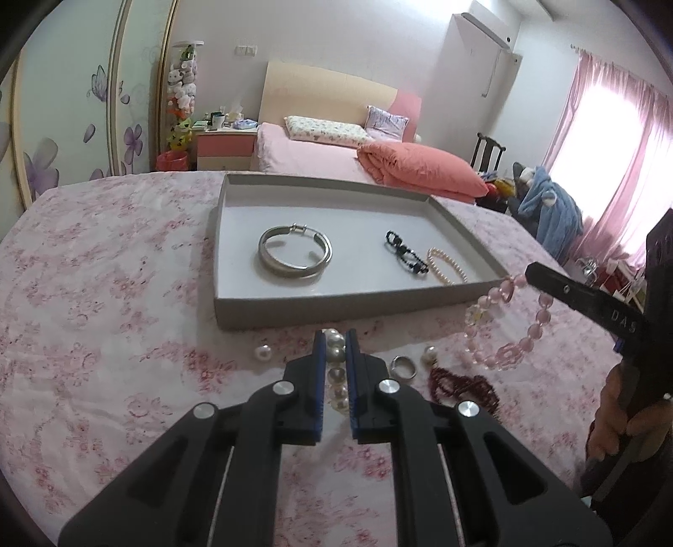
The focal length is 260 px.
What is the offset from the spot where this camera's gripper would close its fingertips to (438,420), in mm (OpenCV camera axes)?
(32, 9, -66)

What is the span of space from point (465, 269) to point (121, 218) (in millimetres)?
451

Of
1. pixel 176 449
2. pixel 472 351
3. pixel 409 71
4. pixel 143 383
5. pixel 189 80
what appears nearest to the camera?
pixel 176 449

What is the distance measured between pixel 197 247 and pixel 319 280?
0.126 metres

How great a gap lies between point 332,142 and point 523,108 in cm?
237.4

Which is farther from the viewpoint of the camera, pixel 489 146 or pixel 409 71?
pixel 489 146

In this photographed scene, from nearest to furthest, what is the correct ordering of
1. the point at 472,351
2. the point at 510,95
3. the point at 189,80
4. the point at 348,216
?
the point at 472,351 < the point at 348,216 < the point at 189,80 < the point at 510,95

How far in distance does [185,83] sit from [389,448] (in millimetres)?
2198

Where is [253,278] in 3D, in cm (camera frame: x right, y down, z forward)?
(-7.2, 0.3, 21.7)

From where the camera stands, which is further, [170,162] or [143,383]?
[170,162]

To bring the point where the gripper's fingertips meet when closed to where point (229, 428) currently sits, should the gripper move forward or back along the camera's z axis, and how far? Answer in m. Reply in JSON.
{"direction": "back", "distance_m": 0.070}

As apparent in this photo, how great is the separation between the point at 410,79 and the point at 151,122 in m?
2.314

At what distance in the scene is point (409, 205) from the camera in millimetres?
400

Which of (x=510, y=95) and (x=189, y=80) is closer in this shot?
(x=189, y=80)

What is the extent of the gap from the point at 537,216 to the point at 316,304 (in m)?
2.177

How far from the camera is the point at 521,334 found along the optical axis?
0.251 meters

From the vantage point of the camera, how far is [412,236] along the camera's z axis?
0.344 m

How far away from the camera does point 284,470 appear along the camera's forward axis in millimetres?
115

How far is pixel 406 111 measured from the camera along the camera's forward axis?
6.730 ft

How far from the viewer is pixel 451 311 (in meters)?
0.250

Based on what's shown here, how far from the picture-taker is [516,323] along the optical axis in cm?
26.3

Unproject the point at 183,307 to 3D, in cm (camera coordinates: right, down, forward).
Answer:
(-11.9, 2.6, 17.7)

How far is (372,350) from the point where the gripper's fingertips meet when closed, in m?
0.073

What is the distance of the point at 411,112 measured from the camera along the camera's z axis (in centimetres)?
206.7

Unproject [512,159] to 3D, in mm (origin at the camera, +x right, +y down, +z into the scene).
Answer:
(2007, -1305, 2201)

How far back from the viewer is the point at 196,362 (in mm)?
149

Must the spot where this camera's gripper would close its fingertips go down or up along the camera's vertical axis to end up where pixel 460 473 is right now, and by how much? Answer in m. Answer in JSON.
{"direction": "down", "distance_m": 0.017}
